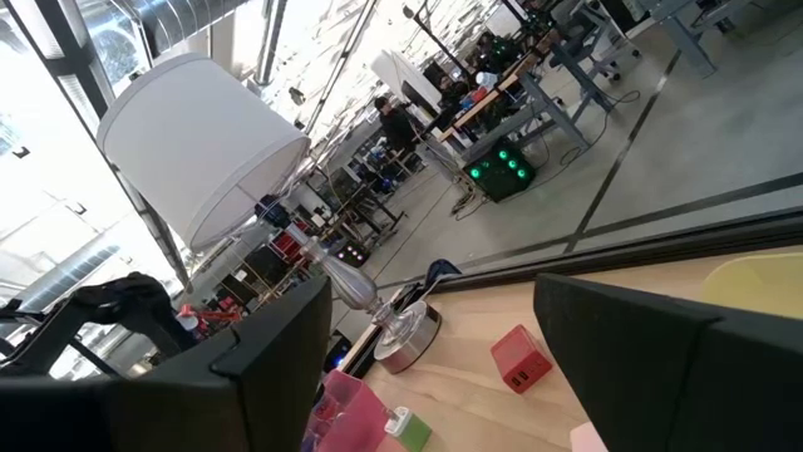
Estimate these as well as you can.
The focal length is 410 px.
[INFO] depth of the red plug block at x=522, y=364: 15.5 in
[INFO] gripper-frame vertical shift to the red plug block at x=522, y=364: Down: 8.2 in
[INFO] the red plug block at x=522, y=364 horizontal offset from tool tip: Right: 4.2 in
